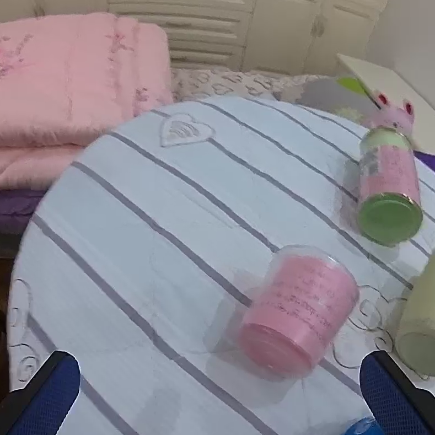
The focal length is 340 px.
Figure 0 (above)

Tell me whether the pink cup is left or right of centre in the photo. right
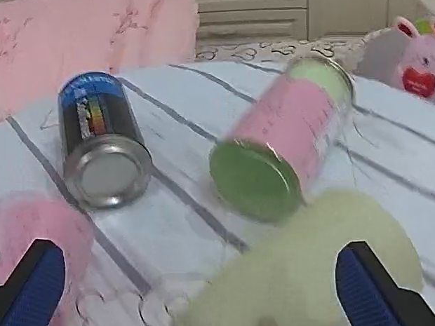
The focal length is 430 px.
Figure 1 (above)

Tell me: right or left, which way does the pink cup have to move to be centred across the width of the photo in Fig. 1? right
